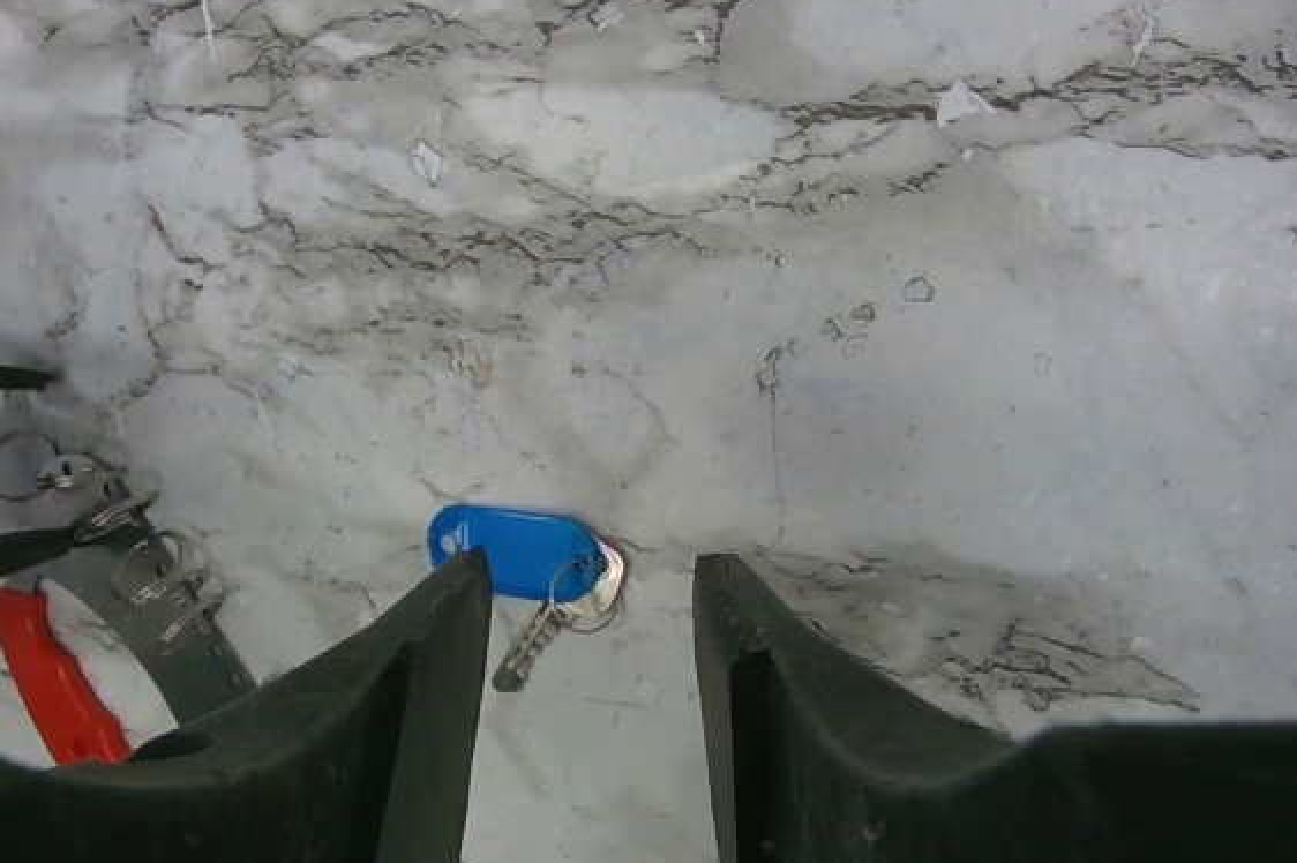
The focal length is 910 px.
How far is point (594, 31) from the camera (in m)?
0.20
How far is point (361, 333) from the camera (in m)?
0.24
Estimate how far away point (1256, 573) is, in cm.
17.5
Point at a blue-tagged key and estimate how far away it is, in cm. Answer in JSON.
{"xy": [543, 554], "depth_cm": 22.2}
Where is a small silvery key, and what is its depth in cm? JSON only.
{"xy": [585, 614], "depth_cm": 22.7}
